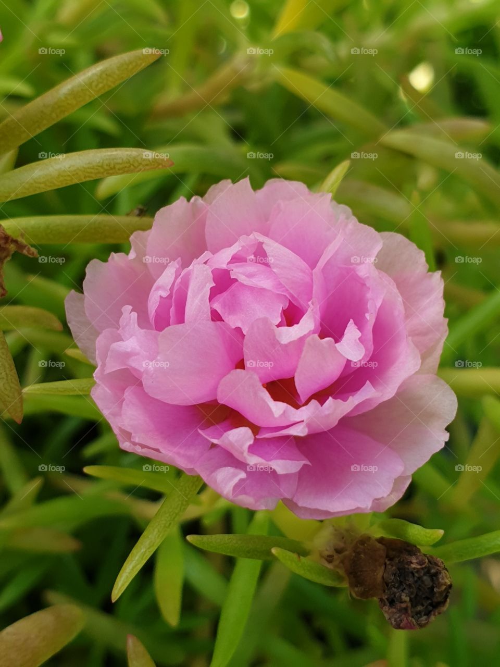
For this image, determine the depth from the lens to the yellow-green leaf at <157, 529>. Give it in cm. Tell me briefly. 10.1 centimetres or so.
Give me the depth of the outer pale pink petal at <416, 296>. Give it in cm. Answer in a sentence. It's about 10.3 centimetres away.
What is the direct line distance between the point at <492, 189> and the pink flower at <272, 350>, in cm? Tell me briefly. Roughly 5.5 centimetres.
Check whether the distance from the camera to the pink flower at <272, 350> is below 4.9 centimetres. No.
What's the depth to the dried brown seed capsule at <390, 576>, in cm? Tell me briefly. Roughly 10.2 centimetres from the viewpoint.
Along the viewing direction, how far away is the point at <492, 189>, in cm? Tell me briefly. Maybe 13.4 centimetres.
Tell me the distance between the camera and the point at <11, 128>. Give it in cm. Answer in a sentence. The point at <11, 128> sits about 10.8 centimetres away.
